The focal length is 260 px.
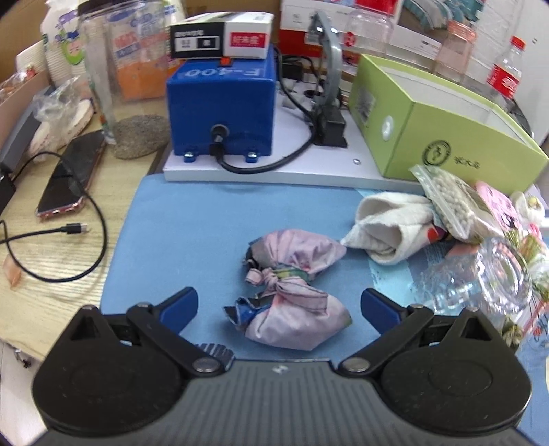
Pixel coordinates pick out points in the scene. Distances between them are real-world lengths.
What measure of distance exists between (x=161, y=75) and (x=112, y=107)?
0.06m

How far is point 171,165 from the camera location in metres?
0.22

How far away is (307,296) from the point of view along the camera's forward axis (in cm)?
13.3

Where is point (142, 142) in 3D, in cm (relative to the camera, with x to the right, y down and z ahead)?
(-16.0, -9.8, 25.0)

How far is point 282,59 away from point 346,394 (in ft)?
1.56

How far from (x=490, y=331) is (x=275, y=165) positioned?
0.20 meters

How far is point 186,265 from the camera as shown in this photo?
180 millimetres

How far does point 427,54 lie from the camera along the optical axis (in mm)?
361

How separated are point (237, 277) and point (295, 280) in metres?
0.05

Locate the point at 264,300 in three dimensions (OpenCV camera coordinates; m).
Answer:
(-0.010, 0.041, 0.143)

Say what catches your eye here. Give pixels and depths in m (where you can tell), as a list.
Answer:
- bench [47, 274]
- phone [68, 178]: 0.219 m
- clear glass mug [493, 274]
- rolled white towel [384, 226]: 0.181 m
- blue mat [192, 223]: 0.204 m
- loose charging cable [71, 228]

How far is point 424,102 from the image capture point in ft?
1.02

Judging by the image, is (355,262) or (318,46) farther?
(318,46)

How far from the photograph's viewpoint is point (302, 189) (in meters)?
0.24

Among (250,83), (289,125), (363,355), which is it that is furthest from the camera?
(289,125)

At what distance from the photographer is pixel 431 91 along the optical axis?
296mm

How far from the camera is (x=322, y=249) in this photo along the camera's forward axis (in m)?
0.17

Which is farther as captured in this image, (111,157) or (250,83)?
(111,157)
